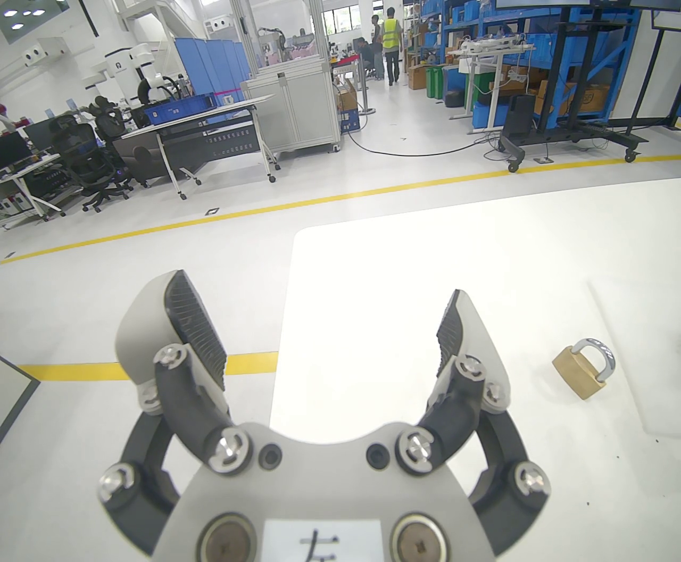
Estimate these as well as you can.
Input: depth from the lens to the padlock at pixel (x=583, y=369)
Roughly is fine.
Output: 0.2 m.
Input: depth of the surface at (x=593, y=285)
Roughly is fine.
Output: 0.3 m.
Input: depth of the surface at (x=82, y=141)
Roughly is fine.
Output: 2.9 m.
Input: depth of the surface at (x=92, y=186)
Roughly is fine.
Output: 3.1 m.
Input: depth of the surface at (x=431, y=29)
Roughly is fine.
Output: 4.7 m.
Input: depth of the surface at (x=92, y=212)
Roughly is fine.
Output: 3.1 m.
